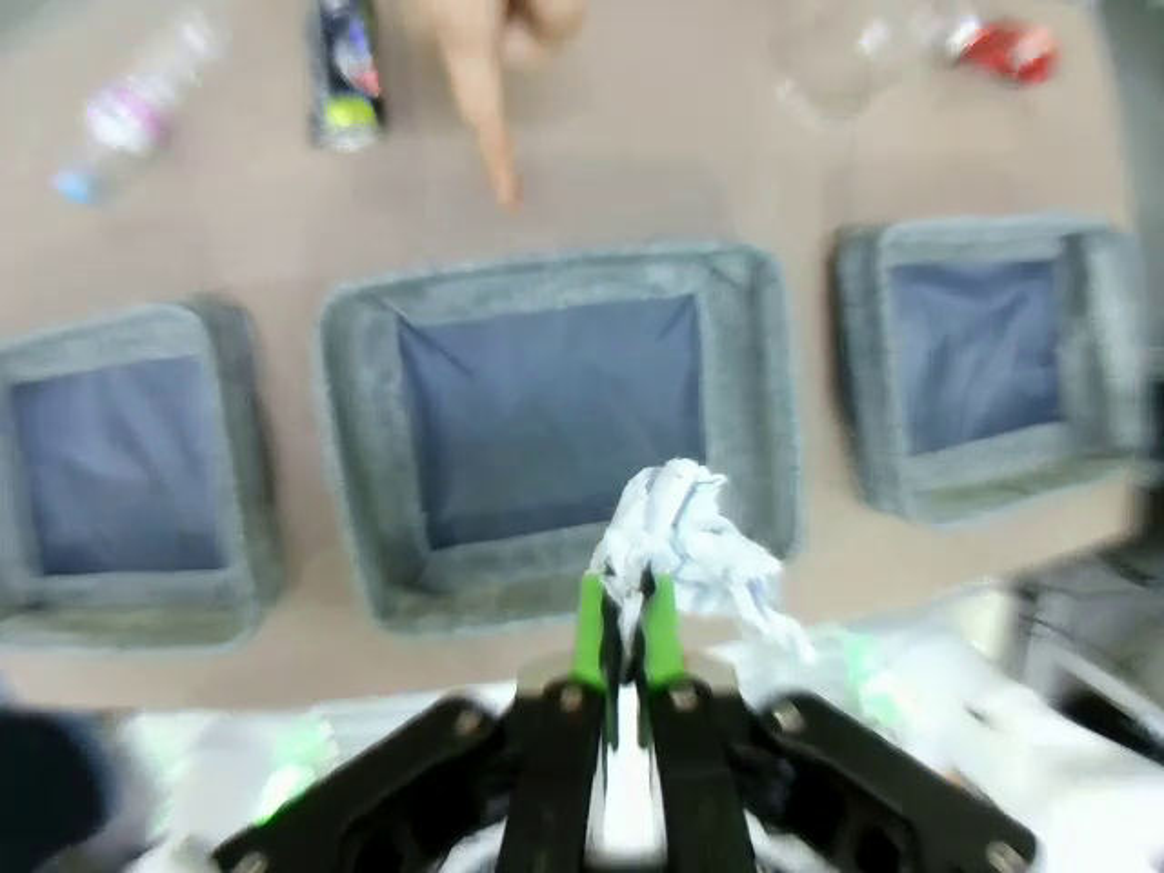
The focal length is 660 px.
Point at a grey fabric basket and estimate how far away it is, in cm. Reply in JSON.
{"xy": [704, 304], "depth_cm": 45.0}
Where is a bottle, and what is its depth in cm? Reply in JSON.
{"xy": [131, 113], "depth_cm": 32.9}
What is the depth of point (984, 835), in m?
0.07
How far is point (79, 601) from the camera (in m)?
0.41
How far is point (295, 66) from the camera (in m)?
0.38
